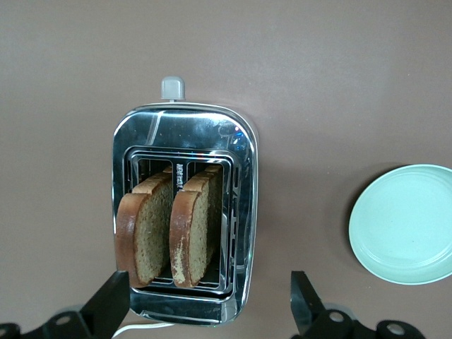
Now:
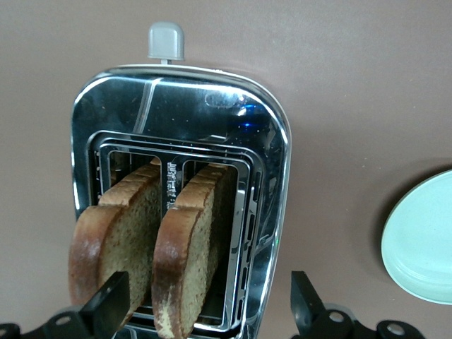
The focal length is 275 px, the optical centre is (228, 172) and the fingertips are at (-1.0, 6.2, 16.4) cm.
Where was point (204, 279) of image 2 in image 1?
[205, 251]
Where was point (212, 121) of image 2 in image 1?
[205, 134]
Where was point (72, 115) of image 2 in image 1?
[114, 137]
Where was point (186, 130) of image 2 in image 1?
[188, 141]
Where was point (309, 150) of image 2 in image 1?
[284, 163]
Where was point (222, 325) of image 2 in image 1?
[219, 286]
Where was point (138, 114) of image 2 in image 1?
[157, 133]
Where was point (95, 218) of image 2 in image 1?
[132, 199]
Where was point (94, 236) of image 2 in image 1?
[132, 210]
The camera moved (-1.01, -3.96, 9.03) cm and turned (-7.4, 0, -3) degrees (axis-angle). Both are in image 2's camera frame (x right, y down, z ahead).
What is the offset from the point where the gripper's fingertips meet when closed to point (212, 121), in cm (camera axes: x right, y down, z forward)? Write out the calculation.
Match in image 1: (205, 134)
Lens distortion: small
Corrected for the turn = (205, 134) rotated by (7.4, 0, 3) degrees = (207, 96)
Parallax in y = 96 - 121 = -25 px
Pixels from centre = 96 - 172 = -76 px
Depth = (focal length * move down - pixels from centre * move ahead) / parallax = (275 * (-3.96) - (-76) * 9.03) / (-25) = (-1089 - (-686.28)) / (-25) = -402.72 / (-25) = 16.1 cm
Right of the camera = (x - centre x) * depth / focal length = (212 - 228) * 16.1 / 275 = -0.9 cm
Down from the camera = (y - centre y) * depth / focal length = (121 - 172) * 16.1 / 275 = -3.0 cm
From the fingertips = (right, down, depth) - fingertips = (-0.9, -3.0, 16.1) - (-1.0, 6.2, 16.4) = (0.1, -9.2, -0.3) cm
Between the fingers? no
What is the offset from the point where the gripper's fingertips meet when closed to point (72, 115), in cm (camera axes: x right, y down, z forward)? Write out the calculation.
Match in image 1: (114, 137)
Lens distortion: small
Corrected for the turn = (114, 137) rotated by (7.4, 0, 3) degrees = (114, 94)
Parallax in x = 114 - 72 = 42 px
Pixels from centre = 114 - 228 = -114 px
Depth = (focal length * move right - pixels from centre * move ahead) / parallax = (275 * (-1.01) - (-114) * 9.03) / 42 = (-277.75 - (-1029.42)) / 42 = 751.67 / 42 = 17.9 cm
Right of the camera: about -10.3 cm
Down from the camera: about -3.8 cm
From the fingertips = (right, down, depth) - fingertips = (-10.3, -3.8, 17.9) - (-1.0, 6.2, 16.4) = (-9.3, -10.0, 1.5) cm
Between the fingers? no
